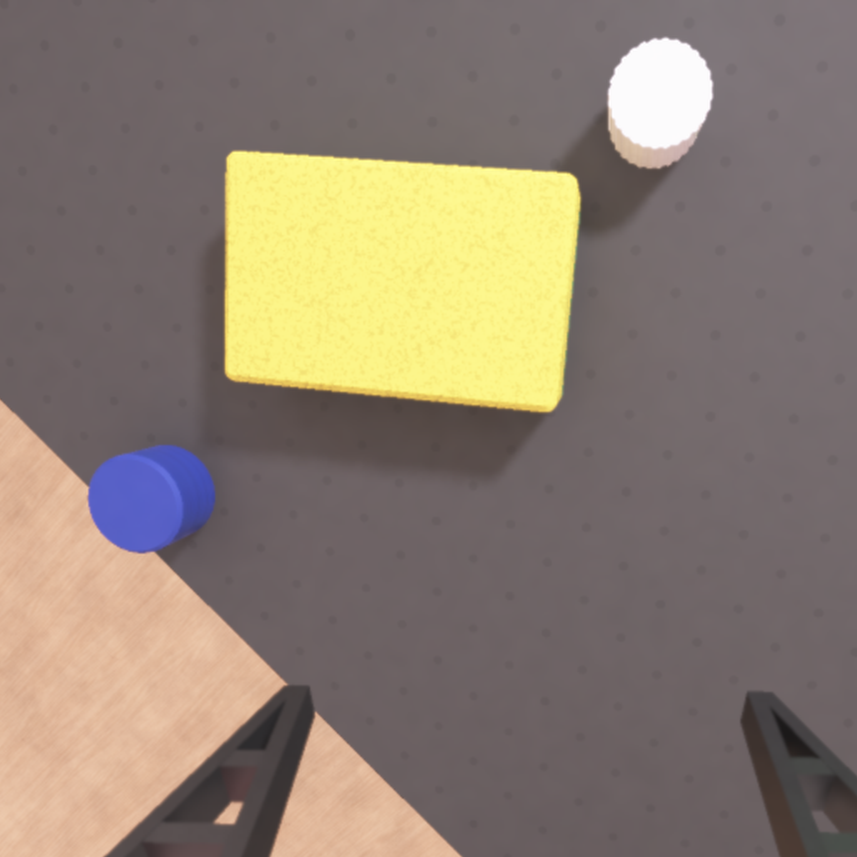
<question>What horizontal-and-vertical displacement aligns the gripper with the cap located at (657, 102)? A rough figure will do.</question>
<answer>Approximately 3 centimeters right and 8 centimeters up.</answer>
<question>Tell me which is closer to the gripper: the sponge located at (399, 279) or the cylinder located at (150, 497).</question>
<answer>Looks like the sponge.</answer>
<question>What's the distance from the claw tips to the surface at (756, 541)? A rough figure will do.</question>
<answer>Close to 14 centimeters.</answer>
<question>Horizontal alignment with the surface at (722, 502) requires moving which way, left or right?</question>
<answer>Right, no doubt.</answer>
